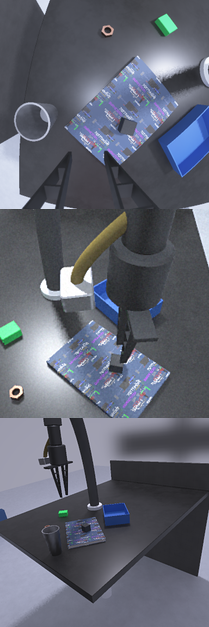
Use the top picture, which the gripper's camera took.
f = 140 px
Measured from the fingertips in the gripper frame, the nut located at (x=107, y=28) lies 4.8 cm to the right, 20.2 cm up and 20.7 cm forward.
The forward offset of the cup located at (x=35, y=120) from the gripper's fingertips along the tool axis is 17.1 cm.
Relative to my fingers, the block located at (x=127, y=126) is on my right.
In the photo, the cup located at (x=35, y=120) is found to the left of the gripper.
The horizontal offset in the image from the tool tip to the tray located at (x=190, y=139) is 29.2 cm to the right.
